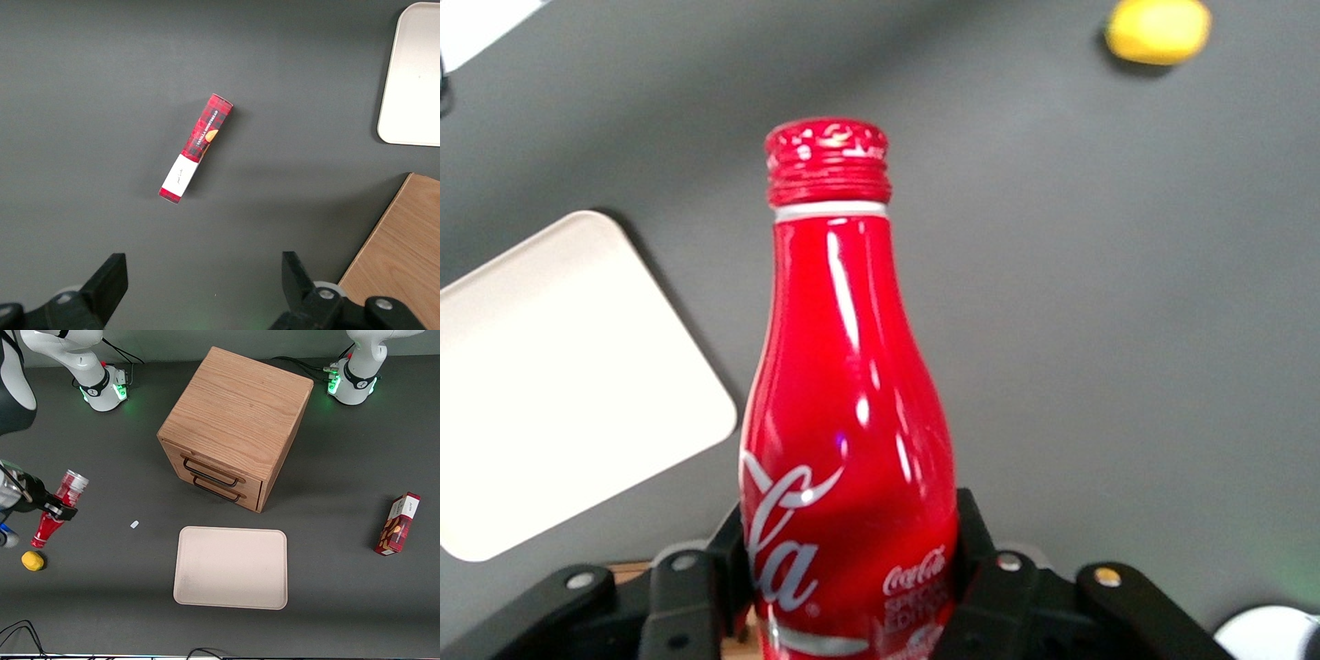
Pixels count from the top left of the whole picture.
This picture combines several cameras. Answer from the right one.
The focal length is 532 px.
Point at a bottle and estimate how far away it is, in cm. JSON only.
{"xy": [846, 453], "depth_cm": 10.6}
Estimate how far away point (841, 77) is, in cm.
47.7
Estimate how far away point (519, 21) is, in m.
0.461
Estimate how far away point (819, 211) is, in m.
0.109
